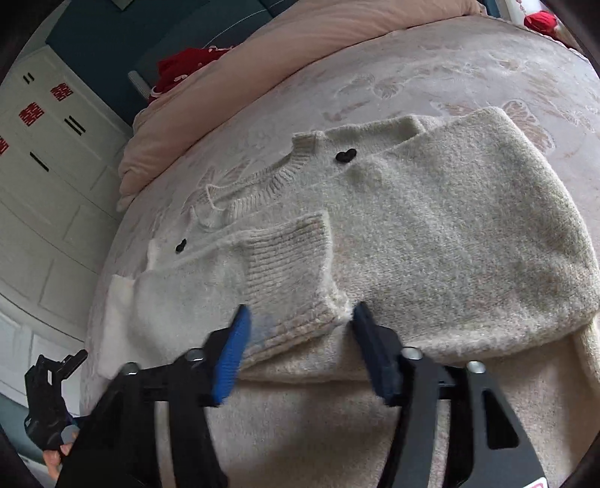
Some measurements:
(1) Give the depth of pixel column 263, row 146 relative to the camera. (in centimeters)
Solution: Pixel column 263, row 146 sits about 31 centimeters away.
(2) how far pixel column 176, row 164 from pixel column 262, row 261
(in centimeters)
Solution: 58 centimeters
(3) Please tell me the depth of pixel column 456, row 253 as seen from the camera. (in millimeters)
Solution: Depth: 108 millimeters.
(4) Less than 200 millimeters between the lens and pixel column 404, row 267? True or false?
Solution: true
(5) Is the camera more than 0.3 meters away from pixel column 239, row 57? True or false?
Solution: true
